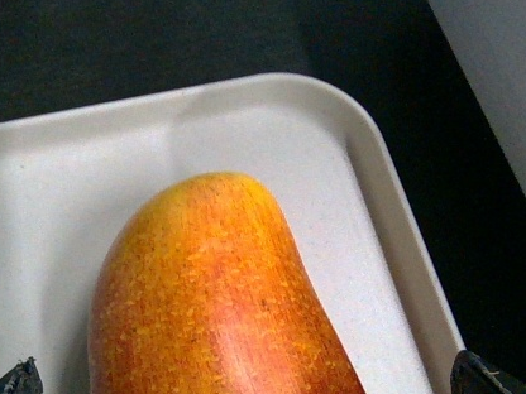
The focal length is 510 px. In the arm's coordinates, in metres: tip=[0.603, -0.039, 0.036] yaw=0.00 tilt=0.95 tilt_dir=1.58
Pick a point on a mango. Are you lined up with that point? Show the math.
Mango: at (237, 363)
Spot straight below the gripper: (243, 374)
Gap right in the image: about -0.001 m
Gap up in the image: about 0.001 m
Image right, in the arm's axes = (cos(yaw), sin(yaw)) = (cos(0.00), sin(0.00)) = (1.000, 0.000)
Image up, in the arm's axes = (-sin(yaw), cos(yaw)) = (0.000, 1.000)
Move = gap right * image right + gap up * image up = -0.001 * (1.000, 0.000) + 0.001 * (0.000, 1.000) = (-0.001, 0.001) m
New position = tip + move = (0.603, -0.039) + (-0.001, 0.001) = (0.602, -0.038) m
Distance to move = sqrt((-0.001)^2 + 0.001^2) = 0.001 m
Lined up (within 0.02 m)? 0.001 < 0.02, so yes
